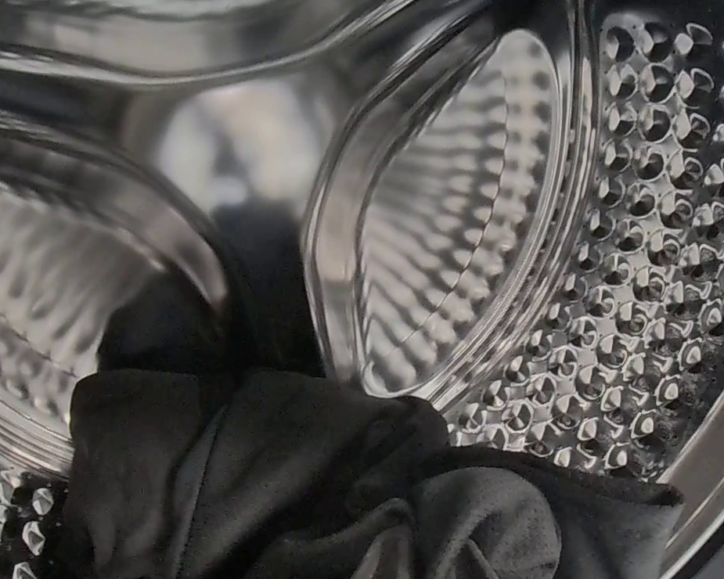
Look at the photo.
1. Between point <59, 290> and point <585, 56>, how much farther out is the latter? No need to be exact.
33 mm
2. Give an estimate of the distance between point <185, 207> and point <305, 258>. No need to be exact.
69 mm
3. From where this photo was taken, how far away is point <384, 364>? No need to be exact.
297 mm
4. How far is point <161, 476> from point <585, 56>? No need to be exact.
366 mm
